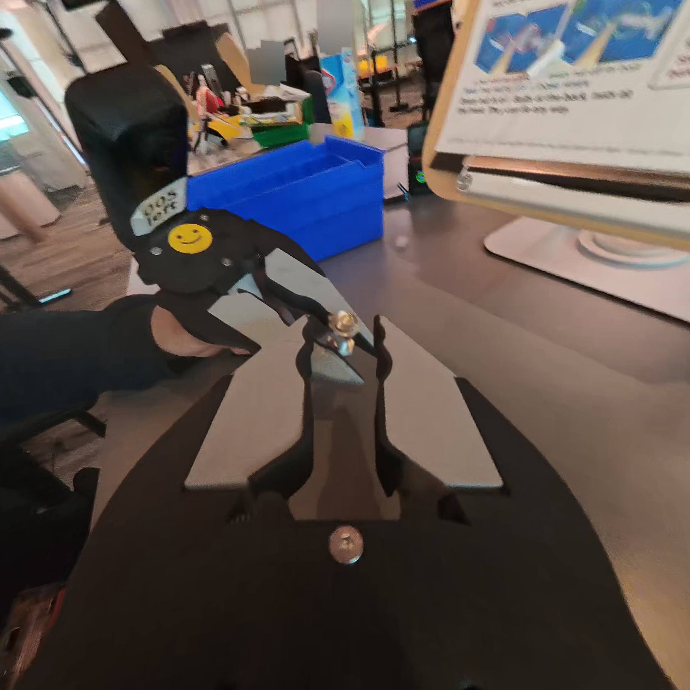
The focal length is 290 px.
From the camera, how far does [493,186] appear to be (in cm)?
22.3

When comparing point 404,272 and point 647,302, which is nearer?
point 647,302

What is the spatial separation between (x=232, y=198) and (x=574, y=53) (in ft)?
1.501

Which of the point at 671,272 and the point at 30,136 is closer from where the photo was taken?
the point at 671,272

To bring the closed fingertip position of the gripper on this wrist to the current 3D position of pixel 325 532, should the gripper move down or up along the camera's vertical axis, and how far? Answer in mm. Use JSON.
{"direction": "down", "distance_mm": 47}

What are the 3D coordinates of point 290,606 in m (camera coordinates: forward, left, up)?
(0.043, 0.008, -0.039)

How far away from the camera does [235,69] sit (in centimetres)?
134.6

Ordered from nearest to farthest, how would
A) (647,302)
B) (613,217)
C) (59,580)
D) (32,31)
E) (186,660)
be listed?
(186,660), (613,217), (647,302), (59,580), (32,31)

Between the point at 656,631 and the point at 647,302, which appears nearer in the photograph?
the point at 656,631

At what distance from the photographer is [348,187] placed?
335 mm

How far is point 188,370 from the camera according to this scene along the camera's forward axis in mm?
289

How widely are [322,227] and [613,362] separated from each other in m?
0.312

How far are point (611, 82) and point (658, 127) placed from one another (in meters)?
0.044

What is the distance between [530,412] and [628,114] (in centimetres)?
19.2

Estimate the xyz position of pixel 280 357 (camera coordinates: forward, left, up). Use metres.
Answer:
(0.102, 0.023, -0.004)

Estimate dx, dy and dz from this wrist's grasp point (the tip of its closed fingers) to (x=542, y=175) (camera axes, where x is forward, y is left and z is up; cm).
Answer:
(5.5, -14.2, 10.8)

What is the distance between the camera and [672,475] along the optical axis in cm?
15.1

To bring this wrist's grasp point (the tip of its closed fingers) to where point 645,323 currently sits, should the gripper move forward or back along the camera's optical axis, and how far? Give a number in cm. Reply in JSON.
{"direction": "forward", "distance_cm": 6.7}

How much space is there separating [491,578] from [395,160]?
0.758m

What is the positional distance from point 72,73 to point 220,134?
5.522 m

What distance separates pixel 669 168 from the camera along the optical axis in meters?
0.165

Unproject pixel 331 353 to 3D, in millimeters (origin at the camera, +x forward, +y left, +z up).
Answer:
(172, 8, -5)

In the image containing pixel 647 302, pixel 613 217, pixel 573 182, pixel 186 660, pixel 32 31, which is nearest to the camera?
pixel 186 660

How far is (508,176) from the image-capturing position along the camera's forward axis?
0.229m

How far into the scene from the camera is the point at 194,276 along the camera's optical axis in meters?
0.177

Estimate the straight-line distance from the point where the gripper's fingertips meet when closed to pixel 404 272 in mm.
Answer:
204

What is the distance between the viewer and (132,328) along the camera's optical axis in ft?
0.864
